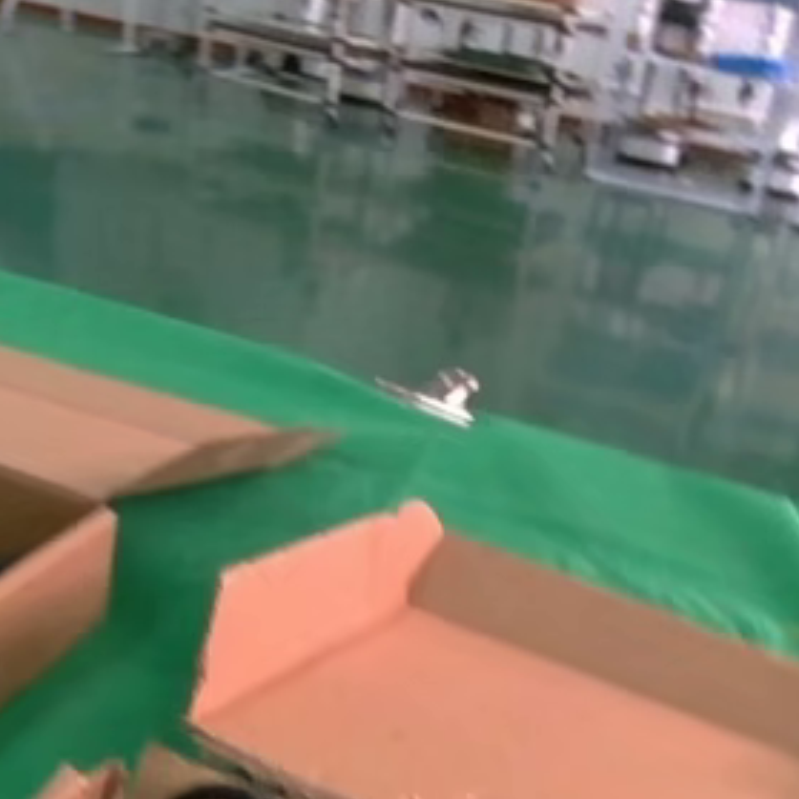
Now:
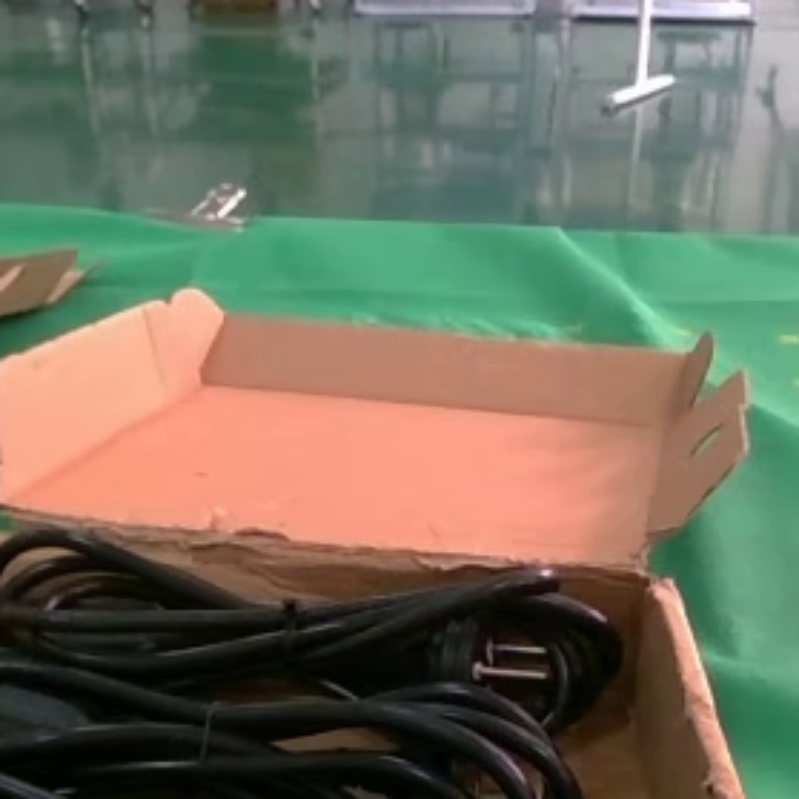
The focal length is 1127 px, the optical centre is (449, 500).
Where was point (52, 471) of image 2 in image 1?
[250, 690]
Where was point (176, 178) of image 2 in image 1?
[376, 292]
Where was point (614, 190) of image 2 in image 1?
[798, 405]
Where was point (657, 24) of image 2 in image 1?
out of view
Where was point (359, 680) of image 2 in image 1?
out of view
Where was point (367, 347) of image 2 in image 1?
[586, 611]
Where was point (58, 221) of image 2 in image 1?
[291, 372]
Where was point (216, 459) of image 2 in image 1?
[414, 711]
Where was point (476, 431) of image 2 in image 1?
[689, 744]
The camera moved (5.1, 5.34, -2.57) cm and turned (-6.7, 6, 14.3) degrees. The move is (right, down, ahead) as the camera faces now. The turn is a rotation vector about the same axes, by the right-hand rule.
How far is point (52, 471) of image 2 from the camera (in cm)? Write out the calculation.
Same point in image 1: (250, 690)
Lens distortion: small
Corrected for the turn = (250, 690) rotated by (6.7, -6, -14.3) degrees = (168, 618)
Parallax in y = 618 − 471 = 147 px
Pixels from centre = 618 − 500 = 118 px
Depth = (focal length × move down − pixels from centre × move ahead) ÷ parallax = (1127 × 5.34 − 118 × (-2.57)) ÷ 147 = (6018.18 − (-303.26)) ÷ 147 = 6321.44 ÷ 147 = 43.0 cm
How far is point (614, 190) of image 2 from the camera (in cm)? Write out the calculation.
Same point in image 1: (798, 405)
Lens distortion: small
Corrected for the turn = (798, 405) rotated by (6.7, -6, -14.3) degrees = (629, 207)
Parallax in y = 207 − 190 = 17 px
Pixels from centre = 207 − 500 = -293 px
Depth = (focal length × move down − pixels from centre × move ahead) ÷ parallax = (1127 × 5.34 − (-293) × (-2.57)) ÷ 17 = (6018.18 − 753.01) ÷ 17 = 5265.17 ÷ 17 = 309.7 cm
